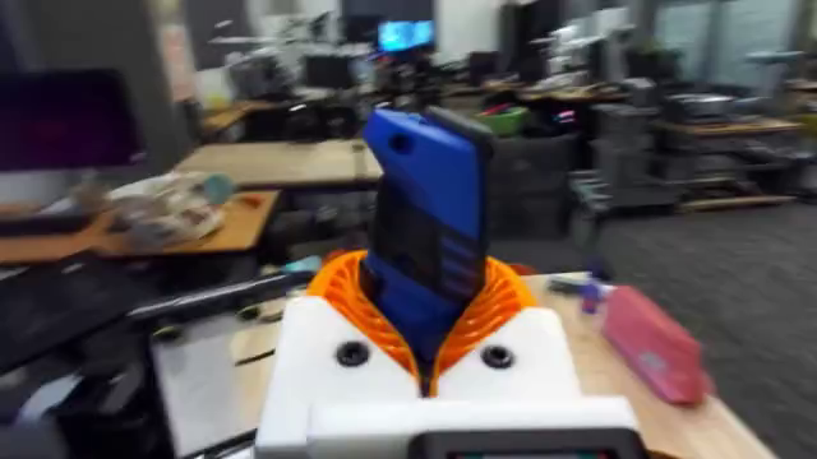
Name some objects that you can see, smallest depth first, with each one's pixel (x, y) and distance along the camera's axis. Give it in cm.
red pencil case: [656, 347], 70.8 cm
wooden table: [244, 223], 148.3 cm
black computer monitor: [81, 119], 153.0 cm
wooden table: [328, 163], 223.6 cm
green bowl: [509, 123], 228.7 cm
wooden table: [761, 125], 409.6 cm
wooden table: [590, 93], 442.8 cm
black computer monitor: [319, 70], 443.4 cm
black computer monitor: [596, 58], 468.4 cm
black computer monitor: [356, 28], 510.9 cm
black computer monitor: [393, 36], 533.3 cm

